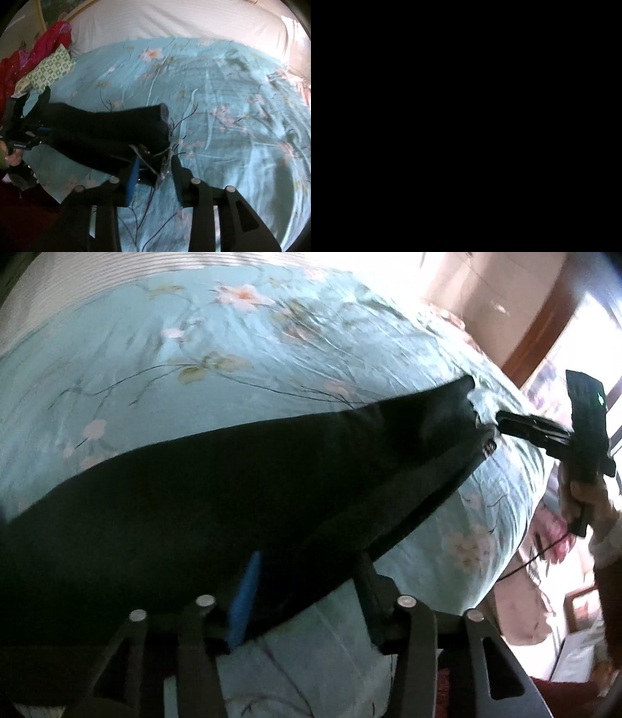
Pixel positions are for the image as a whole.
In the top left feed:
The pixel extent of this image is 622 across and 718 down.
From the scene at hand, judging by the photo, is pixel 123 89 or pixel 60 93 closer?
pixel 123 89

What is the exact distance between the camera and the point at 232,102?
0.638 ft

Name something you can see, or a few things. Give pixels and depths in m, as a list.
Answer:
- floral bed [223,92]: 0.214 m

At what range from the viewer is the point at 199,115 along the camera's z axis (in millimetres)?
187

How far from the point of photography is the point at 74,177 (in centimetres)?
16.1

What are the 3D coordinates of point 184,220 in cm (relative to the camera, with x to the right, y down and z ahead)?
(3.2, 10.1, 9.8)

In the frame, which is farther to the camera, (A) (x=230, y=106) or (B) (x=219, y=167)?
(A) (x=230, y=106)

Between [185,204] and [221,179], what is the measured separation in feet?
0.251

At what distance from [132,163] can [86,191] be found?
0.153 feet

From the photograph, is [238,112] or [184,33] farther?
[184,33]

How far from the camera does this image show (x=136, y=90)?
0.292 metres

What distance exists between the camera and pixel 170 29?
0.411 meters

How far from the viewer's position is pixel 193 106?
0.671 feet

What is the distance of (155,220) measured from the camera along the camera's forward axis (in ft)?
0.340

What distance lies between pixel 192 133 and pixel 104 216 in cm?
15.2

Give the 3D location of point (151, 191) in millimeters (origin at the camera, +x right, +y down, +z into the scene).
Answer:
(-4, 77, 128)

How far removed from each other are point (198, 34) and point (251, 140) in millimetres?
510

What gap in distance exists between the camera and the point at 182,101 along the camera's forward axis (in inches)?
8.56
